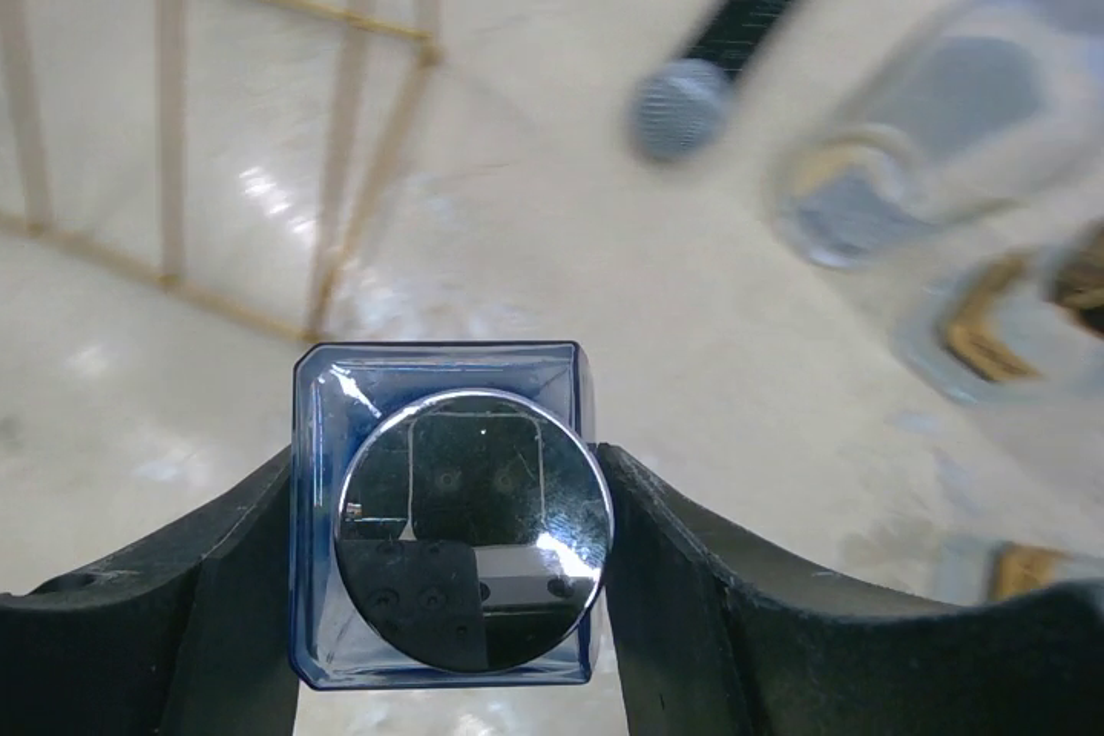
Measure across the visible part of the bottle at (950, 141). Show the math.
Real size: about 8.1 cm
Edge pixels: (912, 42), (979, 215)
Size in the image = sqrt((979 - 912)^2 + (215 - 42)^2) = 186 px
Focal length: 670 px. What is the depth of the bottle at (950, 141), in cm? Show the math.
Depth = focal length * real size / size in the image = 670 * 8.1 / 186 = 29.2 cm
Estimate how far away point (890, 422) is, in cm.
39.1
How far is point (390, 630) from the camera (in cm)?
9.8
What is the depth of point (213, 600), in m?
0.07
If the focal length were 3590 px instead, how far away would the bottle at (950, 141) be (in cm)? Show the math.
Depth = focal length * real size / size in the image = 3590 * 8.1 / 186 = 156.3 cm
